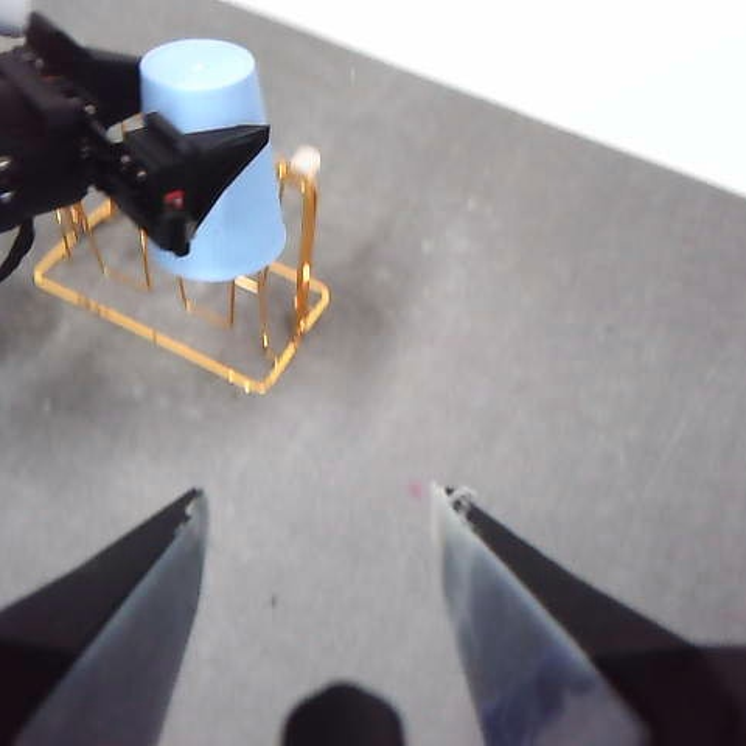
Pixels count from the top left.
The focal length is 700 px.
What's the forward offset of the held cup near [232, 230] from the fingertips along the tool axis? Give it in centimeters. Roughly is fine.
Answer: Approximately 29 centimeters.
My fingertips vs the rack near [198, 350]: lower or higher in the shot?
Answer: Lower.
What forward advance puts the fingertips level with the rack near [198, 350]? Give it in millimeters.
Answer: Approximately 418 millimeters.
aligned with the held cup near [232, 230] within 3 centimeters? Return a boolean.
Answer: False
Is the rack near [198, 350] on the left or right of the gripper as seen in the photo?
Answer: Left.
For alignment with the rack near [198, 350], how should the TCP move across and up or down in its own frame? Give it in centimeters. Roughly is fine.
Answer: Left by 11 centimeters, then down by 12 centimeters.
